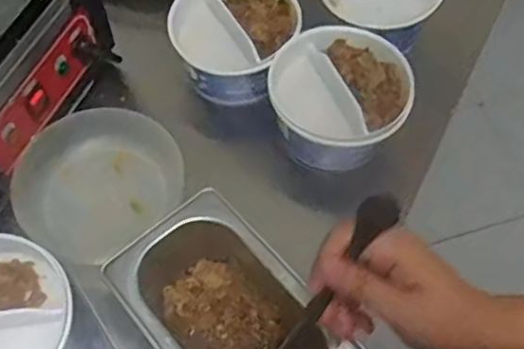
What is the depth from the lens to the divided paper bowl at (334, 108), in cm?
61.4
